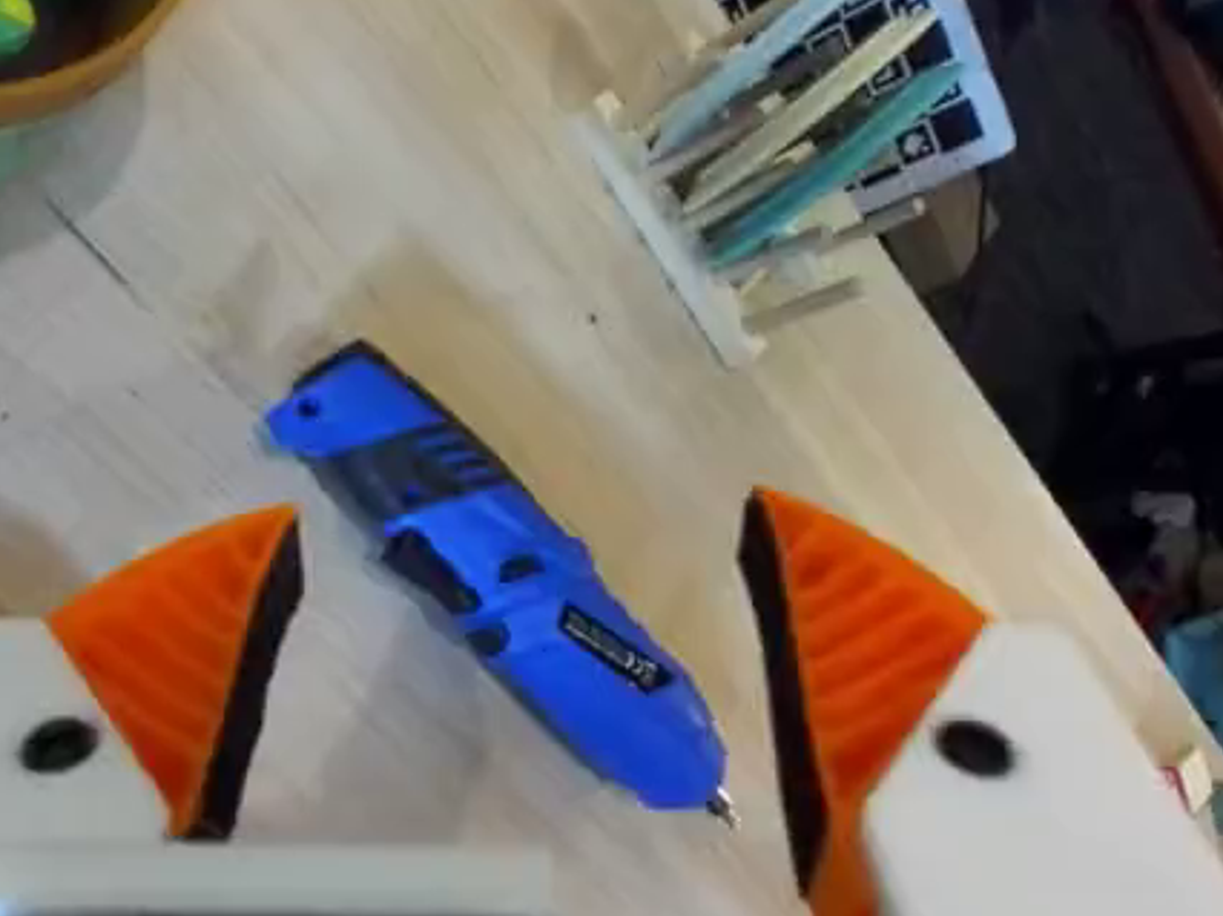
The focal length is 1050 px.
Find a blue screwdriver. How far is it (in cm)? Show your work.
Position in the image: (492, 584)
Edges: (467, 643), (576, 538)
Size in pixels = √((576 − 467)² + (643 − 538)²) = 151 px
True size ≈ 4.9 cm
Distance = focal length × true size / size in pixels = 1050 × 4.9 / 151 = 34.1 cm
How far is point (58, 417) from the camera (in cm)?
29.5
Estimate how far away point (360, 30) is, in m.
0.374
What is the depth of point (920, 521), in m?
0.515
